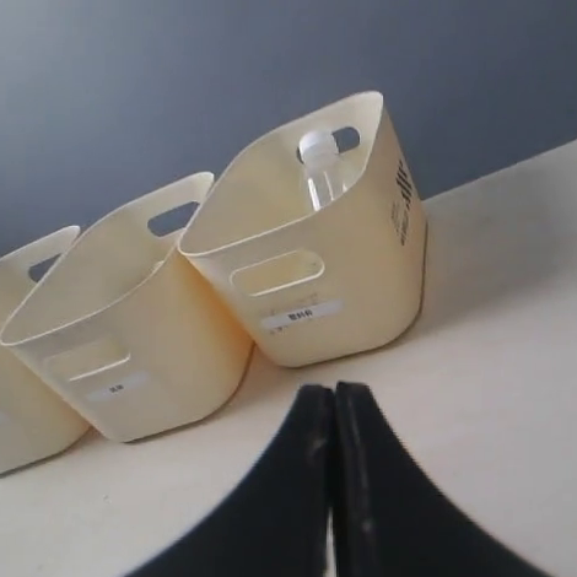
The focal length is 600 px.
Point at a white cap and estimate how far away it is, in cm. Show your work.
Location: (317, 144)
Edges: (298, 149), (336, 141)
Apparent span = sqrt((336 - 298)^2 + (149 - 141)^2) = 39 px
True span: about 4.1 cm
Distance from the camera = focal length * true span / apparent span = 600 * 4.1 / 39 = 63.1 cm
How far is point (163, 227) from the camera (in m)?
0.814
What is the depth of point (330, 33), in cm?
89.8
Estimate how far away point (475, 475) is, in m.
0.375
